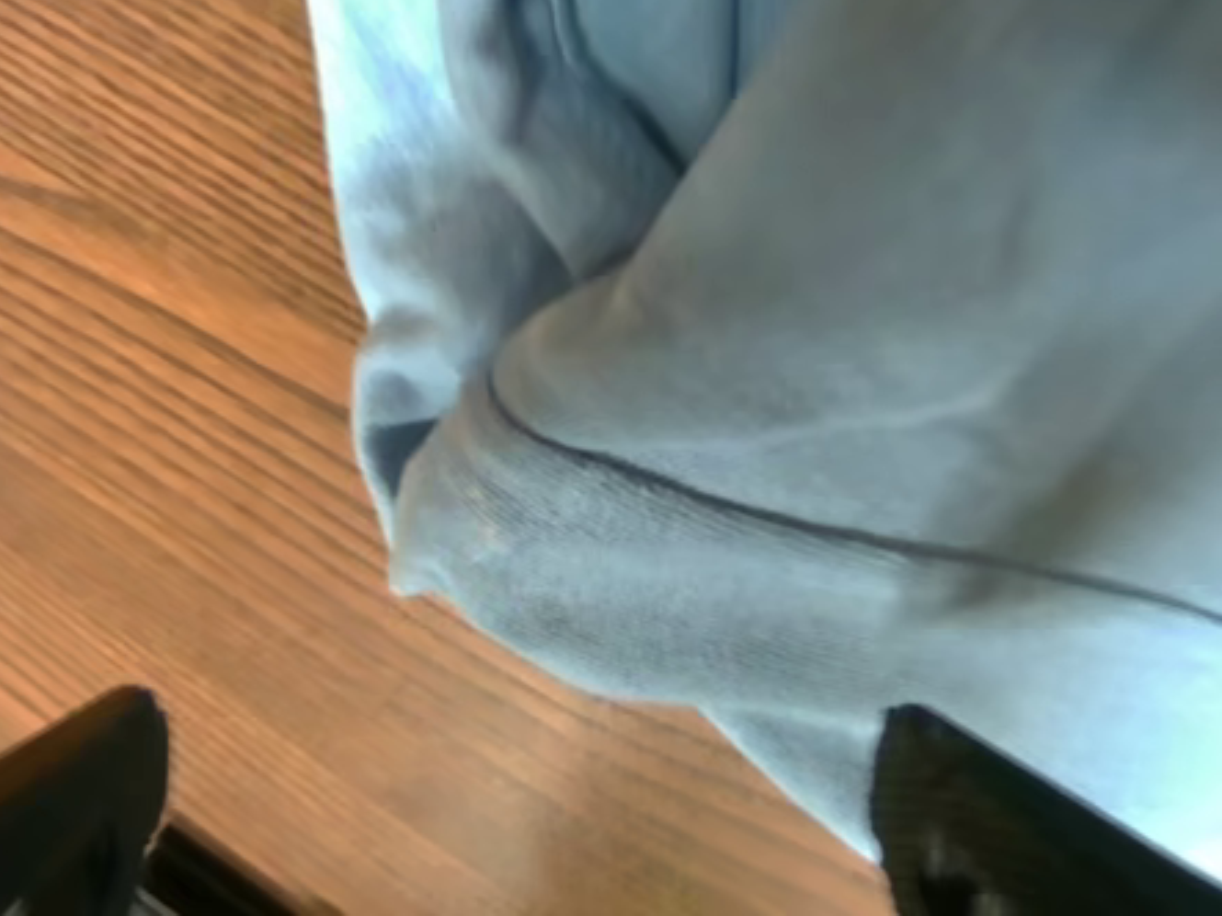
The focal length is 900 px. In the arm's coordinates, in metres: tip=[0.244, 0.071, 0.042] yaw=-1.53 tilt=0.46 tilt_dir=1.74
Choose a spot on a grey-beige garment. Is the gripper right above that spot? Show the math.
Grey-beige garment: pixel (873, 224)
Where the gripper would land: (650, 525)
Error right in the picture ≈ 0.021 m
Error up in the picture ≈ 0.044 m
Picture right, in the arm's axes = (cos(yaw), sin(yaw)) = (cos(-1.53), sin(-1.53)) = (0.041, -0.999)
Picture up, in the arm's axes = (-sin(yaw), cos(yaw)) = (0.999, 0.041)
Move = error right · picture right + error up · picture up = 0.021 · (0.041, -0.999) + 0.044 · (0.999, 0.041) = (0.045, -0.019) m
New position = tip + move = (0.244, 0.071) + (0.045, -0.019) = (0.289, 0.052) m
Length of the move = √(0.045² + (-0.019)²) = 0.049 m
Lined up (within 0.02 m)? 0.049 ≥ 0.02, so no
